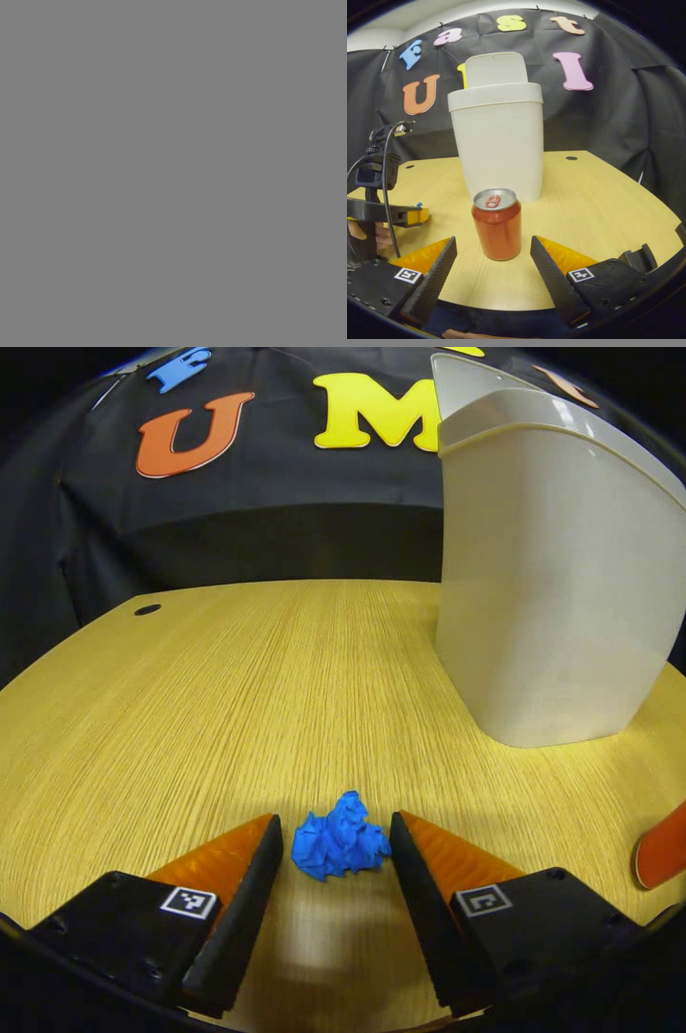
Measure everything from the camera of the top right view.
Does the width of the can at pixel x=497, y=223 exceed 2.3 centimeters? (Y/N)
Y
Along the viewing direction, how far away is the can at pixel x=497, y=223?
16.8 centimeters
